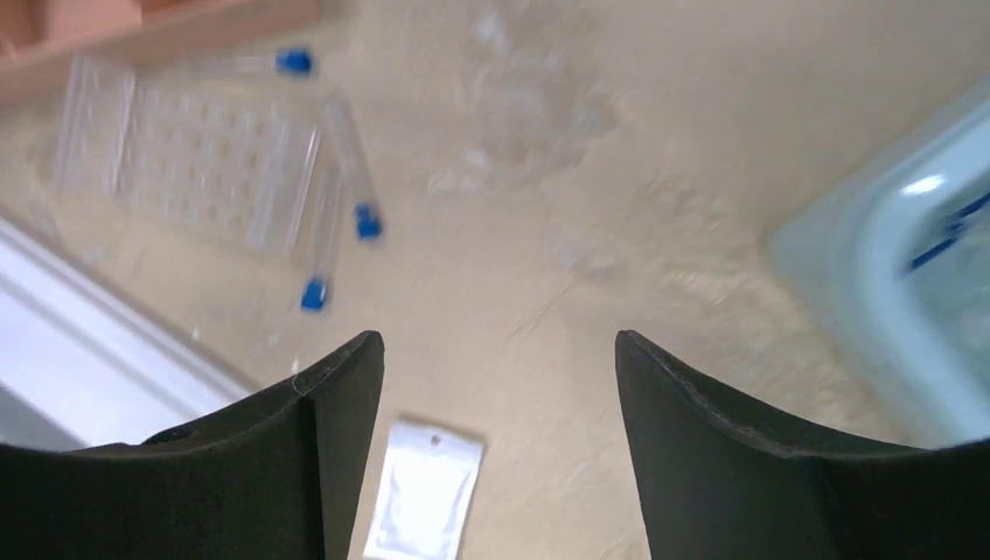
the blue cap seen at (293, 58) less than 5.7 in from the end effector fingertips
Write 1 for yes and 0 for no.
0
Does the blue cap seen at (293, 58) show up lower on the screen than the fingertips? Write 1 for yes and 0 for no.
0
